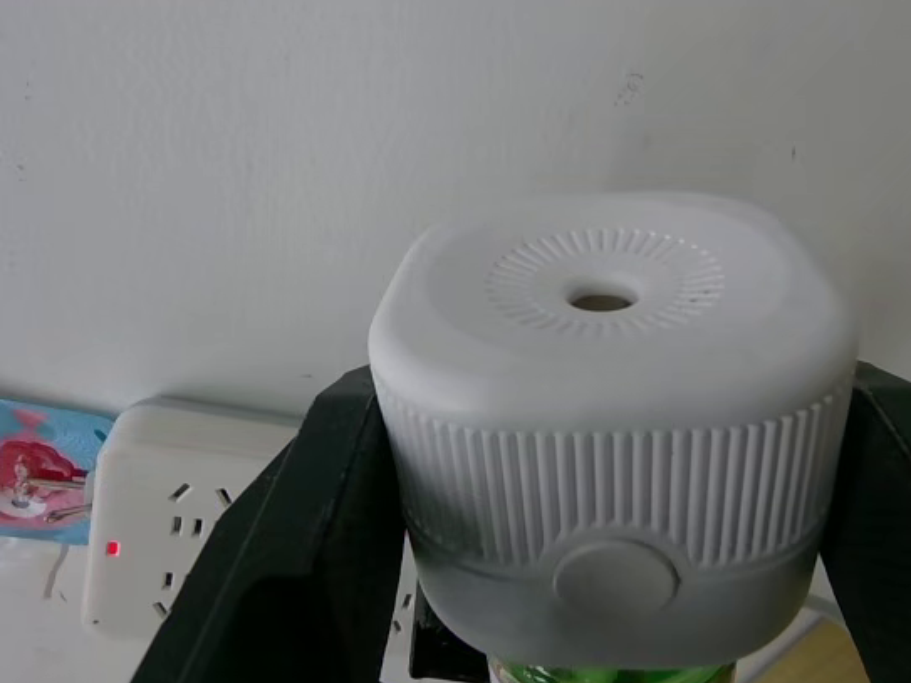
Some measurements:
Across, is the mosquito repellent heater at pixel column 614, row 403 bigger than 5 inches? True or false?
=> false
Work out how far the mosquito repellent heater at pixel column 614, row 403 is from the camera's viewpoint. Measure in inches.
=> 2.4
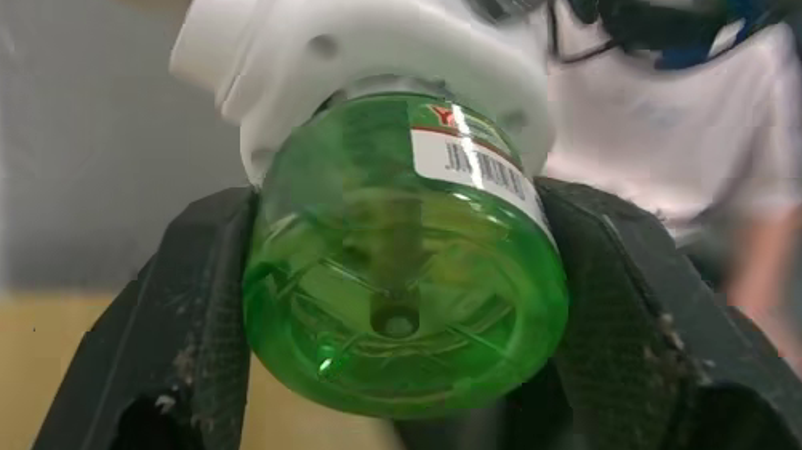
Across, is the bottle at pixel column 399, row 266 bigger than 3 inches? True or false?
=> false
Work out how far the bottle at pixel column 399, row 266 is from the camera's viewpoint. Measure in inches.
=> 3.1
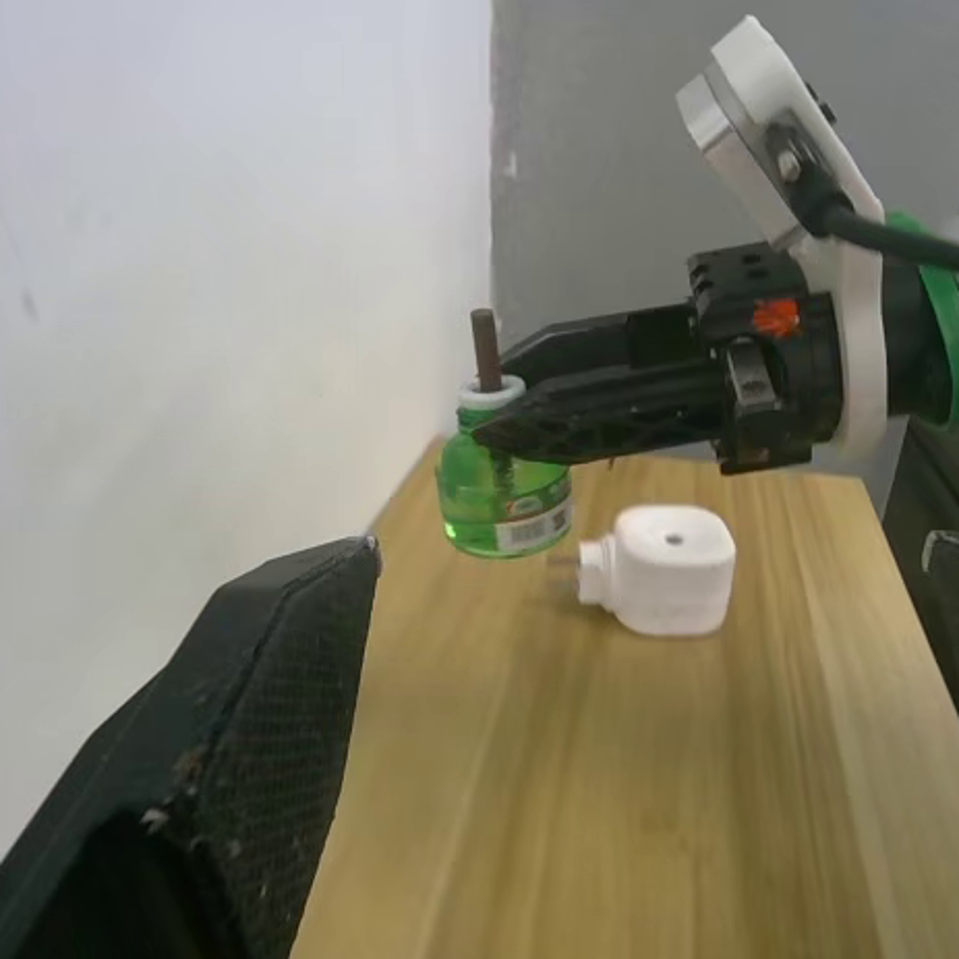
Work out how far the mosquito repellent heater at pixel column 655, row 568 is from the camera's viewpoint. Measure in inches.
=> 14.7
